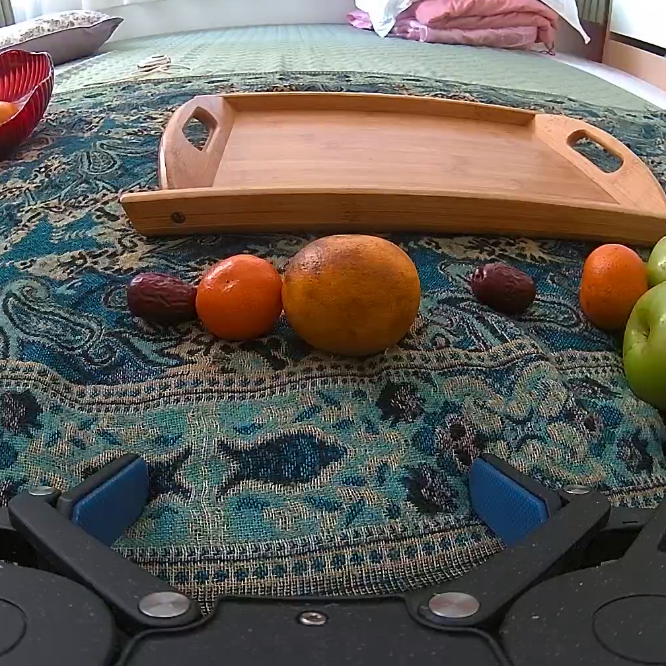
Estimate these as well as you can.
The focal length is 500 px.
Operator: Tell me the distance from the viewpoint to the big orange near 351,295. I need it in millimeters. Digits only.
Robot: 167
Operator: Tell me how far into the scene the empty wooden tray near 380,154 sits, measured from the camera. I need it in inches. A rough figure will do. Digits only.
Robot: 14
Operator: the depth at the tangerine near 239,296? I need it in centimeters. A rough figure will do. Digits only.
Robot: 19
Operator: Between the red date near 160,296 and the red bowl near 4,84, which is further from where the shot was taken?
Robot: red bowl
